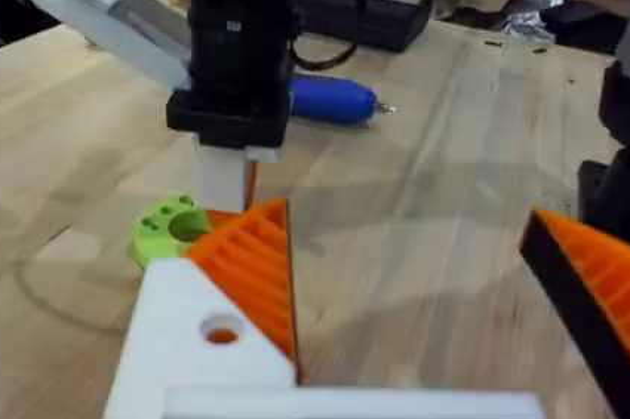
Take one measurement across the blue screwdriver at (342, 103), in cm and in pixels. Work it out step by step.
Real size ≈ 4.7 cm
Endpoints: (340, 123), (345, 78)
Size in the image = √((345 − 340)² + (123 − 78)²) = 45 px
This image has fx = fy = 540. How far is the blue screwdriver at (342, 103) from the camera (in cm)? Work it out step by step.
Distance = focal length × real size ÷ size in the image = 540 × 4.7 ÷ 45 = 56.4 cm
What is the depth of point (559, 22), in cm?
117.0
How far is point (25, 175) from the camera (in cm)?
47.1
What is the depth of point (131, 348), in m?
0.124
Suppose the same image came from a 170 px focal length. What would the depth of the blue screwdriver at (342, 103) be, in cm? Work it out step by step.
Distance = focal length × real size ÷ size in the image = 170 × 4.7 ÷ 45 = 17.8 cm
